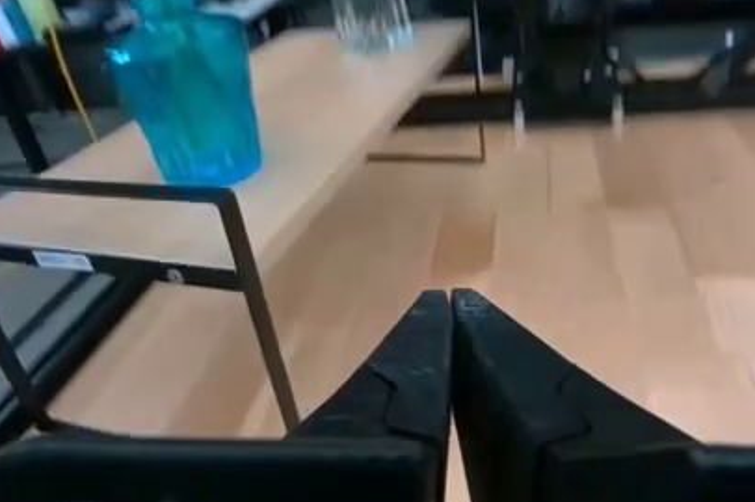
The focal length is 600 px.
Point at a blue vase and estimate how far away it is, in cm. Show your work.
Location: (179, 58)
Edges: (121, 97), (250, 79)
Span in pixels = √((250 - 121)² + (97 - 79)²) = 130 px
Actual span ≈ 6.4 cm
Distance = focal length × actual span / span in pixels = 600 × 6.4 / 130 = 29.5 cm
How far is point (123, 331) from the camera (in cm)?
47.4
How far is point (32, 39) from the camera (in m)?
2.125
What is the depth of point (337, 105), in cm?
41.4
